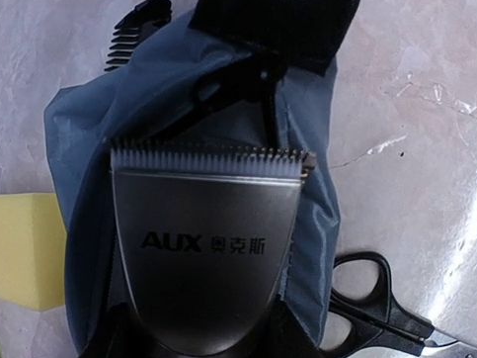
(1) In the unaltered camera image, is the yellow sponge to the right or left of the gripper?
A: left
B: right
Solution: A
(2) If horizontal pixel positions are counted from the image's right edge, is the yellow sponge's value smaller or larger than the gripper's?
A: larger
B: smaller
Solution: A
